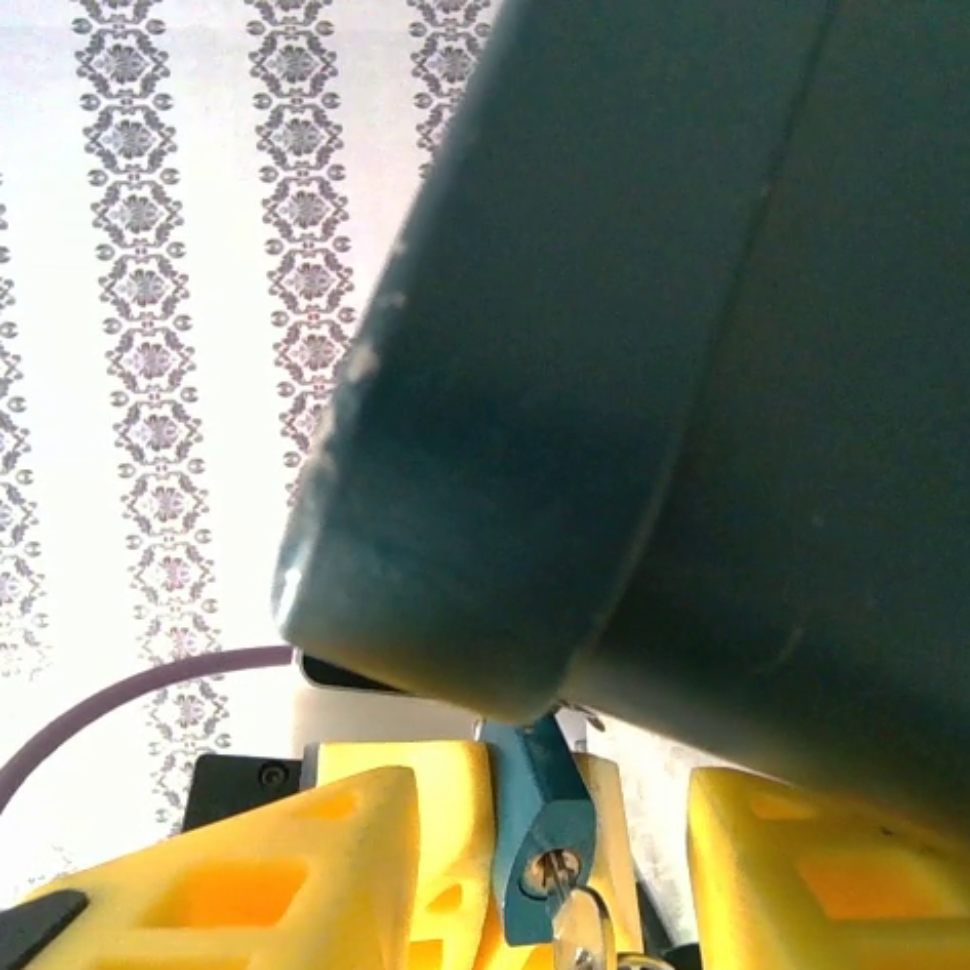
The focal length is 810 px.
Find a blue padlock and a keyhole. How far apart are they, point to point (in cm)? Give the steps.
Blue padlock: at (546, 823), depth ≈ 10.8 cm
Keyhole: at (546, 872), depth ≈ 10.9 cm
Gap in the image plane ≈ 0.7 cm
Depth gap = 10.9 − 10.8 = 0.1 cm
Straight-line distance = √(gap in the image plane² + depth gap²) = √(0.7² + 0.1²) = 0.7 cm
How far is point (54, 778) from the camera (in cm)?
67.8
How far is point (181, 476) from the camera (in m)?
0.677
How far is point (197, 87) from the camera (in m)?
0.659
